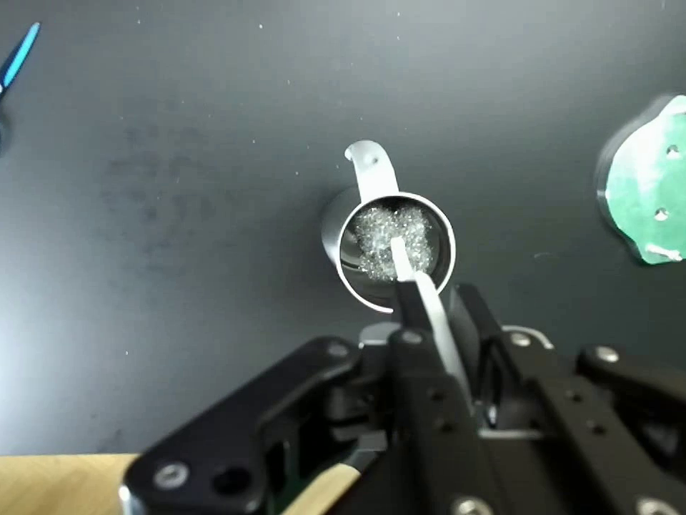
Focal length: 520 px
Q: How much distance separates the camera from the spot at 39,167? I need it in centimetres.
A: Maybe 55.0 cm.
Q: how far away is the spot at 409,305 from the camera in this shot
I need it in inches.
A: About 5.9 in from the camera.
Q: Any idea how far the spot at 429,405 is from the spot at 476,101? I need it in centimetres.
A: Somewhere around 54.1 cm.
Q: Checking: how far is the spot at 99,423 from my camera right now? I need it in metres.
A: About 0.618 m.
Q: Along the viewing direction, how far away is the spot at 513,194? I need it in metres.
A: Estimated at 0.608 m.
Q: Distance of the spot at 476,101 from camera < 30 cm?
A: No
